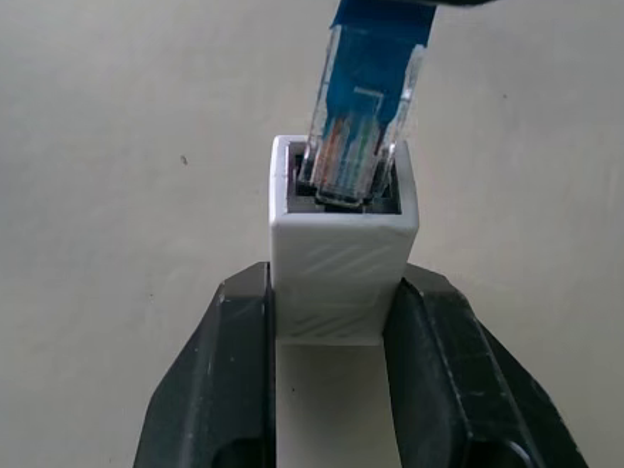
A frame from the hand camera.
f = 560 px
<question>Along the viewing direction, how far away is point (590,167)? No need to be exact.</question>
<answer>125 millimeters from the camera.</answer>
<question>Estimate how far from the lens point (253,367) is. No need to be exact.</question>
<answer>Looks like 67 millimeters.</answer>
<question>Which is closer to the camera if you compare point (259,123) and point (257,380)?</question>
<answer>Point (257,380) is closer to the camera.</answer>
